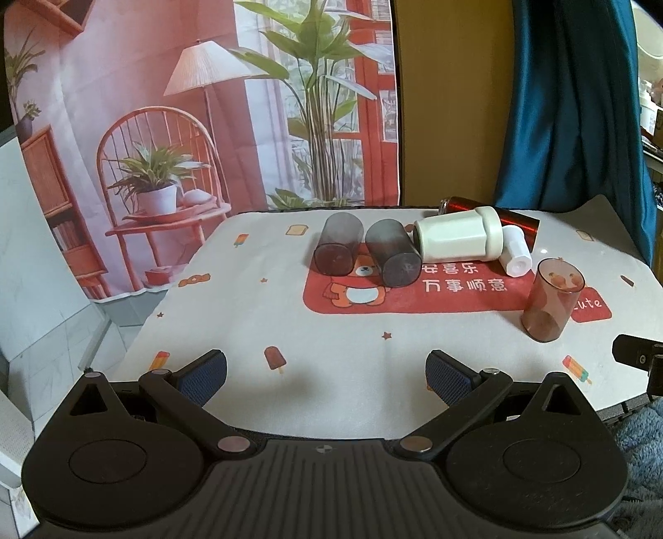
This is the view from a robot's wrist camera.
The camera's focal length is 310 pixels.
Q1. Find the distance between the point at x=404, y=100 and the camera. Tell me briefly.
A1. Around 27.3 inches.

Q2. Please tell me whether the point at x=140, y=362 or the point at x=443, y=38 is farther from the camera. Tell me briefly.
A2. The point at x=443, y=38, by depth.

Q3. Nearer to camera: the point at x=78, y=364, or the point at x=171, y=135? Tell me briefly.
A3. Should be the point at x=171, y=135.

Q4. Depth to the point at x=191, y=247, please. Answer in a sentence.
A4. That's 35.9 inches.

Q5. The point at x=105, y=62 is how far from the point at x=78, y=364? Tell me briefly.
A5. Close to 46.3 inches.

